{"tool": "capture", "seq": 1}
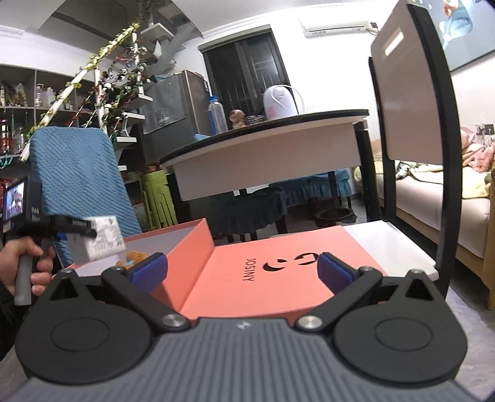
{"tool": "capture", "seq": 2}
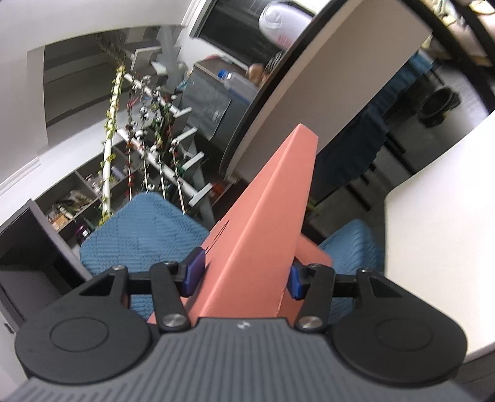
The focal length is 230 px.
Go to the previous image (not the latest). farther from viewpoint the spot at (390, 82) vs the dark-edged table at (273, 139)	The dark-edged table at (273, 139)
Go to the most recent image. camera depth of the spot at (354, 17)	30.0 cm
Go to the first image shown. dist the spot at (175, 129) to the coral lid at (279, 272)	194.8 cm
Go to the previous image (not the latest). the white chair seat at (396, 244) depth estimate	42.7 cm
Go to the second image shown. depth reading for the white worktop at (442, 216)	22.3 cm
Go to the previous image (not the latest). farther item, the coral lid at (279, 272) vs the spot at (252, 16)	The spot at (252, 16)
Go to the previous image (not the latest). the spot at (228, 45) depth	233.3 cm
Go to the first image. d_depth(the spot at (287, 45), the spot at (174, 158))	134.9 cm
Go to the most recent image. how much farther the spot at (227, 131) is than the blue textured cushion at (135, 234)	143.3 cm
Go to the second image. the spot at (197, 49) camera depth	220.5 cm
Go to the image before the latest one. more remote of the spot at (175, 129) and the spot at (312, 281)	The spot at (175, 129)
